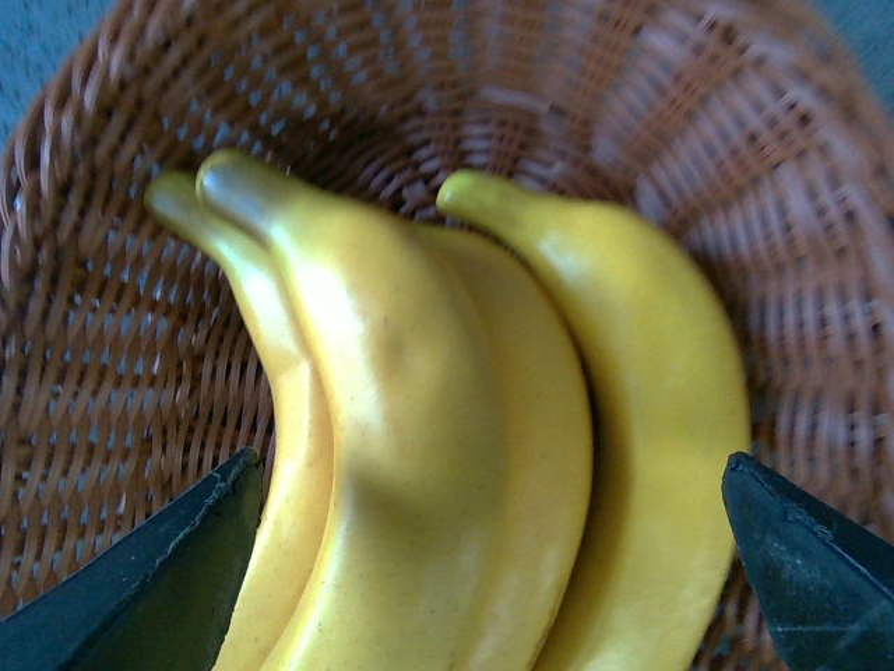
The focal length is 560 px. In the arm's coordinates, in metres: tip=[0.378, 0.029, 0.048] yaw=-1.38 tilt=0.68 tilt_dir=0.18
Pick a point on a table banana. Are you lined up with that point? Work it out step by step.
Table banana: at (644, 315)
Spot straight below the gripper: (485, 463)
Offset right in the picture ≈ 0.043 m
Offset up in the picture ≈ 0.036 m
Picture right, in the arm's axes = (cos(yaw), sin(yaw)) = (cos(-1.38), sin(-1.38)) = (0.190, -0.982)
Picture up, in the arm's axes = (-sin(yaw), cos(yaw)) = (0.982, 0.190)
Move = offset right × picture right + offset up × picture up = 0.043 × (0.190, -0.982) + 0.036 × (0.982, 0.190) = (0.044, -0.035) m
Target = tip + move = (0.378, 0.029) + (0.044, -0.035) = (0.422, -0.006) m
Length of the move = √(0.044² + (-0.035)²) = 0.056 m
Lined up (within 0.02 m)? 0.056 ≥ 0.02, so no
